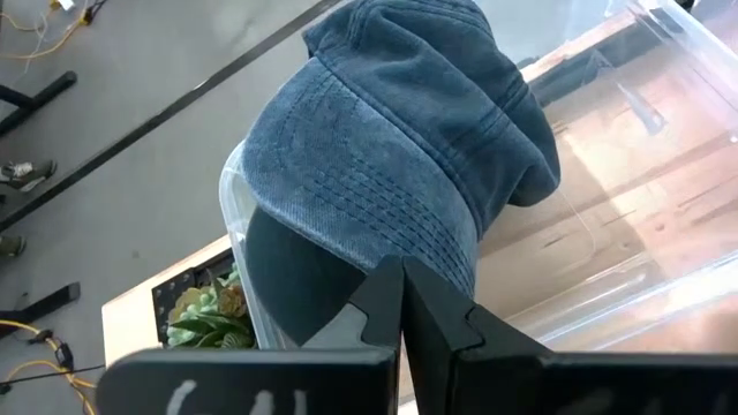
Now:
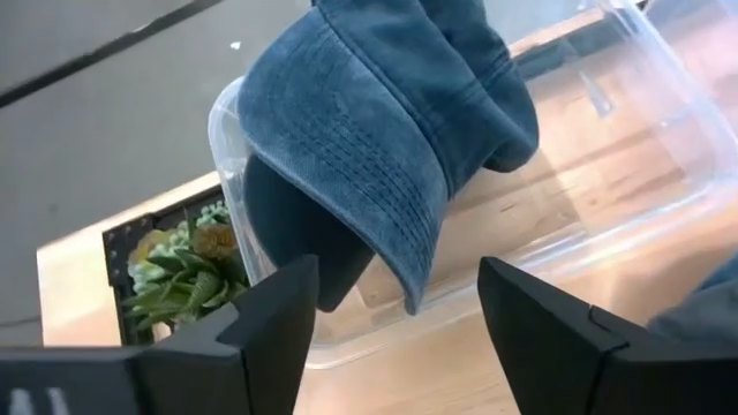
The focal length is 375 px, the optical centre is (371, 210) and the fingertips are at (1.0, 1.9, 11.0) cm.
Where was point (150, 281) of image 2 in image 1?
[180, 345]
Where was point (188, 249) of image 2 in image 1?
[216, 309]
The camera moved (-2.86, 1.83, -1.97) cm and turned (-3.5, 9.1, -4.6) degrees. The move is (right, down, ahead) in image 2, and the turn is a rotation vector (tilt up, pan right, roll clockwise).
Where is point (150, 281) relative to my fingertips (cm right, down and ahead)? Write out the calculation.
In image 1: (180, 345)
Lens distortion: small
Without the rotation = (180, 345) rotated by (3.5, -9.1, 4.6) degrees = (92, 313)
Disparity in x = 92 - 150 = -58 px
Pixels from centre = 92 - 371 = -279 px
Depth = (focal length × move right - pixels from centre × move ahead) / disparity = (375 × (-2.86) - (-279) × (-1.97)) / (-58) = (-1072.5 - 549.63) / (-58) = -1622.13 / (-58) = 28.0 cm
Right of the camera ≈ -16.7 cm
Down from the camera ≈ 5.4 cm
From the fingertips = (right, down, depth) - fingertips = (-16.7, 5.4, 28.0) - (1.0, 1.9, 11.0) = (-17.7, 3.5, 17.0) cm
Between the fingers? no
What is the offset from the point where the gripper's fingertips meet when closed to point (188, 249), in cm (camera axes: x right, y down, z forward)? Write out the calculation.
In image 1: (216, 309)
Lens distortion: small
Without the rotation = (216, 309) rotated by (3.5, -9.1, 4.6) degrees = (136, 276)
Disparity in x = 136 - 188 = -52 px
Pixels from centre = 136 - 371 = -235 px
Depth = (focal length × move right - pixels from centre × move ahead) / disparity = (375 × (-2.86) - (-235) × (-1.97)) / (-52) = (-1072.5 - 462.95) / (-52) = -1535.45 / (-52) = 29.5 cm
Right of the camera ≈ -14.5 cm
Down from the camera ≈ 3.1 cm
From the fingertips = (right, down, depth) - fingertips = (-14.5, 3.1, 29.5) - (1.0, 1.9, 11.0) = (-15.5, 1.2, 18.5) cm
Between the fingers? no
